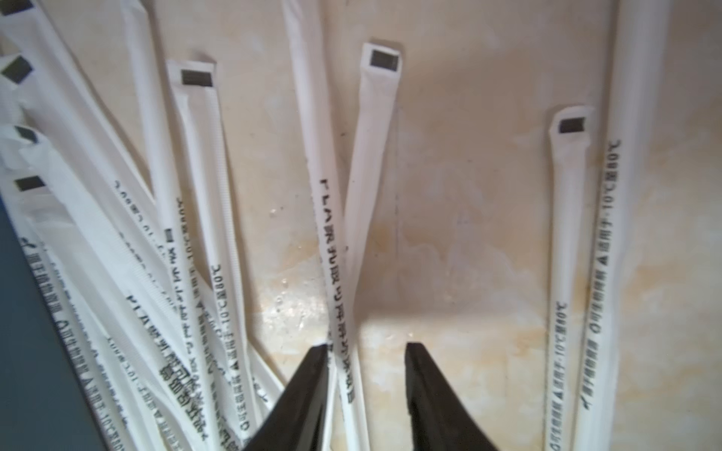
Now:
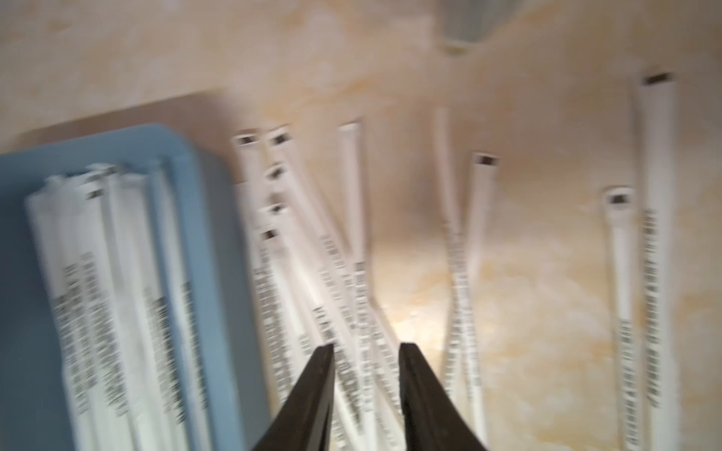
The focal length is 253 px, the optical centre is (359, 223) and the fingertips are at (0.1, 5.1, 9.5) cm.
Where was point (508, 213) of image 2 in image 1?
[412, 150]
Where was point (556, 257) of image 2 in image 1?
[477, 216]
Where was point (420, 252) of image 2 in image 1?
[281, 211]
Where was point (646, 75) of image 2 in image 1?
out of view
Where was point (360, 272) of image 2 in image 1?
[173, 244]
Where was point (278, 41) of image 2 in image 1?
out of view
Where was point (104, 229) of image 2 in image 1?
out of view
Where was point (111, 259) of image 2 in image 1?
out of view
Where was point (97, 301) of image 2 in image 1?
out of view
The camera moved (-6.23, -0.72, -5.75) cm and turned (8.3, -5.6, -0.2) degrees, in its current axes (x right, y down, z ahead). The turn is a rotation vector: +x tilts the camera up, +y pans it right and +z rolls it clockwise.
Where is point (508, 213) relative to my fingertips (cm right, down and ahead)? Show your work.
Same point in image 1: (412, 150)
Lens distortion: small
With the camera's turn undone = (412, 150) rotated by (-8.3, 5.6, 0.2) degrees = (437, 187)
Shift in x = 437 − 508 = -71 px
Pixels from centre = 437 − 359 = 78 px
Depth = (focal length × move right − pixels from centre × move ahead) ÷ shift = (253 × (-6.23) − 78 × (-5.75)) ÷ (-71) = (-1576.19 − (-448.5)) ÷ (-71) = -1127.69 ÷ (-71) = 15.9 cm
Right of the camera = (x − centre x) × depth ÷ focal length = (508 − 359) × 15.9 ÷ 253 = 9.4 cm
Down from the camera = (y − centre y) × depth ÷ focal length = (213 − 223) × 15.9 ÷ 253 = -0.6 cm
Offset = (right, down, depth) − fingertips = (9.4, -0.6, 15.9) − (0.1, 5.1, 9.5) = (9.3, -5.7, 6.4) cm
Would the fingertips close on that exact spot? no
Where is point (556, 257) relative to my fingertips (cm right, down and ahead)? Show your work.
Same point in image 1: (477, 216)
Lens distortion: small
With the camera's turn undone = (477, 216) rotated by (-8.3, 5.6, 0.2) degrees = (510, 254)
Shift in x = 510 − 556 = -46 px
Pixels from centre = 510 − 359 = 151 px
Depth = (focal length × move right − pixels from centre × move ahead) ÷ shift = (253 × (-6.23) − 151 × (-5.75)) ÷ (-46) = (-1576.19 − (-868.25)) ÷ (-46) = -707.94 ÷ (-46) = 15.4 cm
Right of the camera ≈ 11.9 cm
Down from the camera ≈ 1.9 cm
Offset = (right, down, depth) − fingertips = (11.9, 1.9, 15.4) − (0.1, 5.1, 9.5) = (11.8, -3.2, 5.9) cm
Would the fingertips close on that exact spot? no
